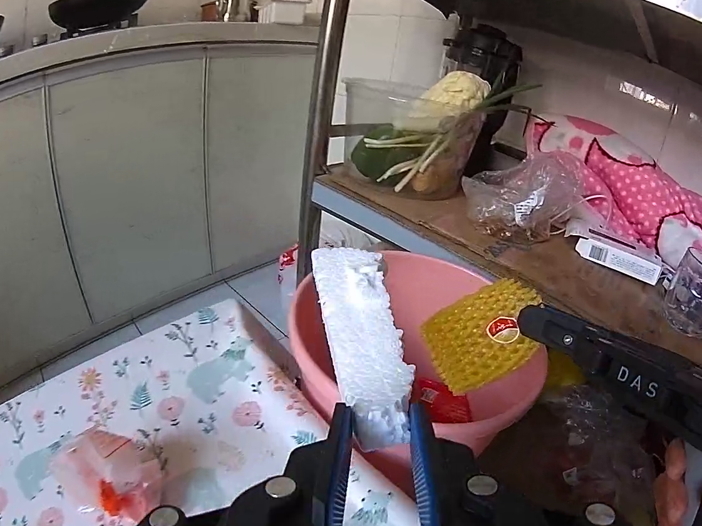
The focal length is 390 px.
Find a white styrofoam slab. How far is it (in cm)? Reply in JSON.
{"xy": [362, 331], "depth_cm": 14.6}
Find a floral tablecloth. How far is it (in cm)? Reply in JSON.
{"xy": [235, 393], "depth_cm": 27.8}
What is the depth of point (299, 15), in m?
0.761
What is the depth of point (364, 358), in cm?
13.8
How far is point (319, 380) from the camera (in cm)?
25.4
